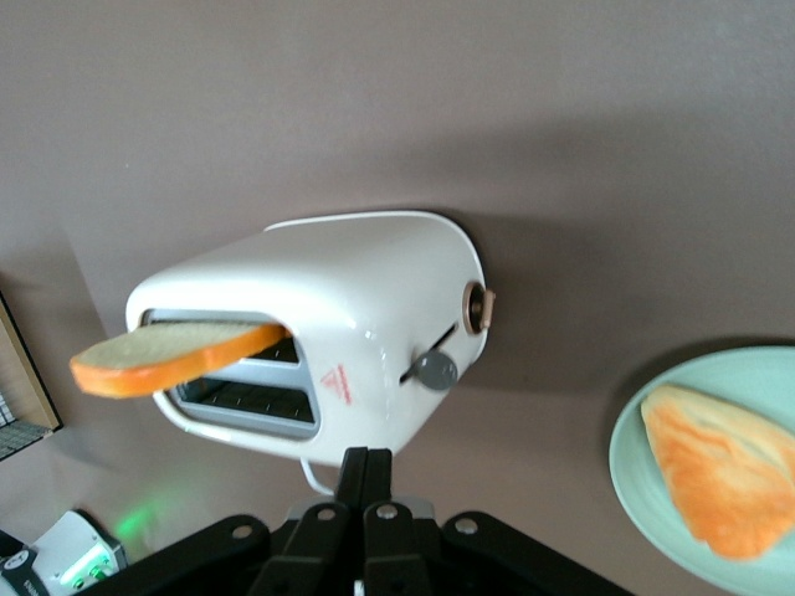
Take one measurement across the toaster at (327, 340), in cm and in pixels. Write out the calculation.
Real size ~ 25.6 cm
Edge pixels: (158, 405), (483, 282)
Size in the image = sqrt((483 - 158)**2 + (405 - 282)**2) = 347 px
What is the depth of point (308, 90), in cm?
39.0
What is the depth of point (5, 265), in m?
0.74
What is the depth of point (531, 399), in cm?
39.3
